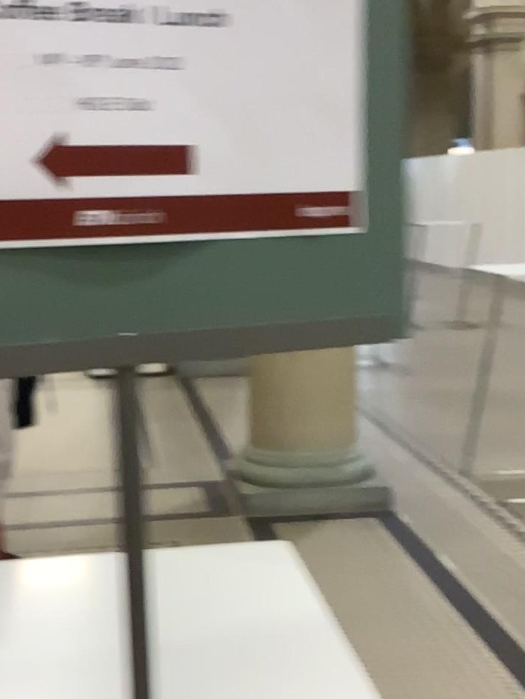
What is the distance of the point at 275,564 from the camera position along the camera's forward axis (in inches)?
67.2

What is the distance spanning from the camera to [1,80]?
85 centimetres

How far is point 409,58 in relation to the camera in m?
0.96

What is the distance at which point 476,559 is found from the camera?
15.9 ft

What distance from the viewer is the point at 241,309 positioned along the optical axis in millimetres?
940

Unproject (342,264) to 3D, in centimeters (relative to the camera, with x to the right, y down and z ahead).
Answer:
(6, -7, 96)

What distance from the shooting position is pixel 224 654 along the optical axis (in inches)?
55.4

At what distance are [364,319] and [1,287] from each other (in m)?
0.29

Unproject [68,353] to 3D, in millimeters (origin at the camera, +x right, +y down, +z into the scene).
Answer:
(-141, 3, 871)

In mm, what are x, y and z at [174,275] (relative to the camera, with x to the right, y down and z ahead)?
(-68, -57, 923)

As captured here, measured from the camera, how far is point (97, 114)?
0.89 meters

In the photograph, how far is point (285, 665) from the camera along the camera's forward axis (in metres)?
1.38

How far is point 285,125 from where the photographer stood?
0.92 m
